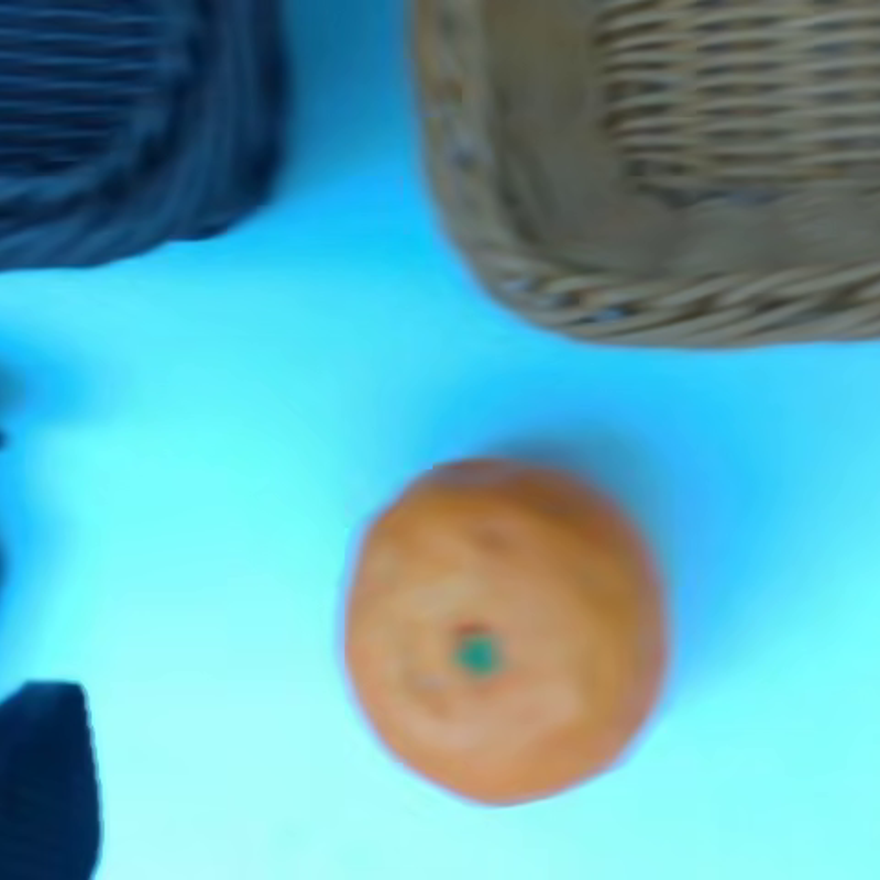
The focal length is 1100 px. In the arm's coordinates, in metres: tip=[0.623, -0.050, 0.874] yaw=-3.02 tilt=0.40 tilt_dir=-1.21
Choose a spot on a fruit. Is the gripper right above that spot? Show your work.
Fruit: pixel (505, 627)
Going straight down, the gripper lands at: (535, 593)
Error right in the picture ~ -0.006 m
Error up in the picture ~ -0.007 m
Picture right, in the arm's axes = (cos(yaw), sin(yaw)) = (cos(-3.02), sin(-3.02)) = (-0.993, -0.121)
Picture up, in the arm's axes = (-sin(yaw), cos(yaw)) = (0.121, -0.993)
Move = error right * picture right + error up * picture up = -0.006 * (-0.993, -0.121) + (-0.007) * (0.121, -0.993) = (0.005, 0.008) m
Goal = tip + move = (0.623, -0.050) + (0.005, 0.008) = (0.628, -0.042) m
Length of the move = sqrt(0.005**2 + 0.008**2) = 0.009 m
Lined up (within 0.02 m)? 0.009 < 0.02, so yes
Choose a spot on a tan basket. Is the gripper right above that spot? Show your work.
Tan basket: pixel (668, 173)
Going straight down, the gripper lands at: (535, 593)
Error right in the picture ~ 0.032 m
Error up in the picture ~ 0.095 m
Picture right, in the arm's axes = (cos(yaw), sin(yaw)) = (cos(-3.02), sin(-3.02)) = (-0.993, -0.121)
Picture up, in the arm's axes = (-sin(yaw), cos(yaw)) = (0.121, -0.993)
Move = error right * picture right + error up * picture up = 0.032 * (-0.993, -0.121) + 0.095 * (0.121, -0.993) = (-0.020, -0.098) m
Goal = tip + move = (0.623, -0.050) + (-0.020, -0.098) = (0.603, -0.148) m
Length of the move = sqrt((-0.020)**2 + (-0.098)**2) = 0.100 m
Lined up (within 0.02 m)? 0.100 >= 0.02, so no
